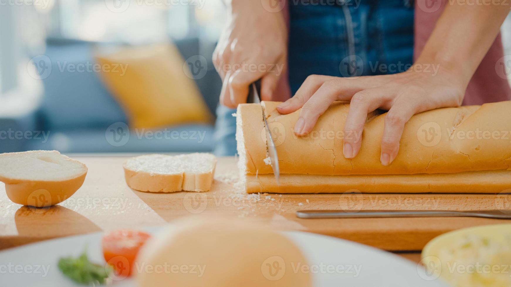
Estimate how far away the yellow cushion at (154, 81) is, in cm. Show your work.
Edges: (96, 56), (211, 120)
Physical size ≈ 24.0 cm
Size in the image = √((211 − 96)² + (120 − 56)²) = 132 px
Focal length ≈ 1090 px
Distance = focal length × physical size / size in the image = 1090 × 24.0 / 132 = 198.2 cm
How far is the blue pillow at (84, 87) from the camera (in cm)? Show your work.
Edges: (41, 110), (123, 110)
Physical size ≈ 14.7 cm
Size in the image = 123 − 41 = 82 px
Distance = focal length × physical size / size in the image = 1090 × 14.7 / 82 = 195.4 cm
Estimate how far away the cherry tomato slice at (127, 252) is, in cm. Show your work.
Edges: (103, 237), (150, 237)
Physical size ≈ 3.3 cm
Size in the image = 150 − 103 = 47 px
Distance = focal length × physical size / size in the image = 1090 × 3.3 / 47 = 76.5 cm
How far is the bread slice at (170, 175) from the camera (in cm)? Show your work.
Edges: (124, 174), (214, 172)
Physical size ≈ 7.9 cm
Size in the image = √((214 − 124)² + (174 − 172)²) = 90 px
Distance = focal length × physical size / size in the image = 1090 × 7.9 / 90 = 95.7 cm
